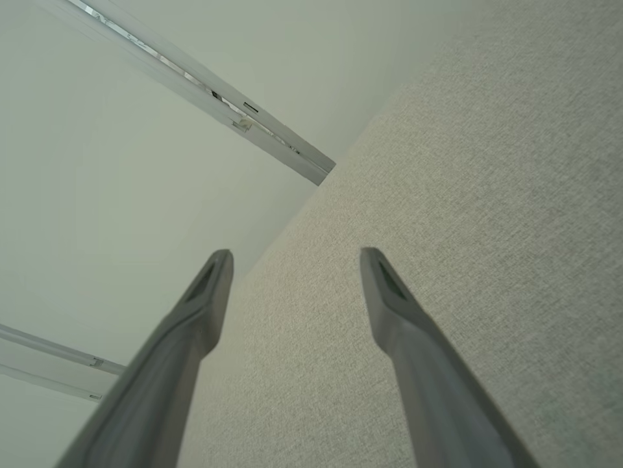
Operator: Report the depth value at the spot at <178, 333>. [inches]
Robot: 2.9 in
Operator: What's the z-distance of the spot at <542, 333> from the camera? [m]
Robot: 0.167 m
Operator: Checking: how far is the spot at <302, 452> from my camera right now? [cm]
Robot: 24.6 cm
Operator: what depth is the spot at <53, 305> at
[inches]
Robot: 32.4 in
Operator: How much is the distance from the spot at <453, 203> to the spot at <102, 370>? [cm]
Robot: 116.5 cm
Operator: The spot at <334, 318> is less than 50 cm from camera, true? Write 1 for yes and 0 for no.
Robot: 1
